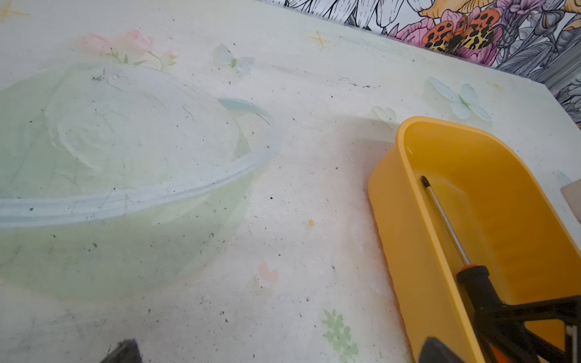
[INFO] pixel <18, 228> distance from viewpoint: 16.5 centimetres
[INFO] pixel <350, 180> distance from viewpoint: 28.4 centimetres
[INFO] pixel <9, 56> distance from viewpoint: 22.1 centimetres
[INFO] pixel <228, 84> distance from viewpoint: 29.2 centimetres
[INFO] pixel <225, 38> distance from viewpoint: 32.8 centimetres
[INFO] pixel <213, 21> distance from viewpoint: 33.7 centimetres
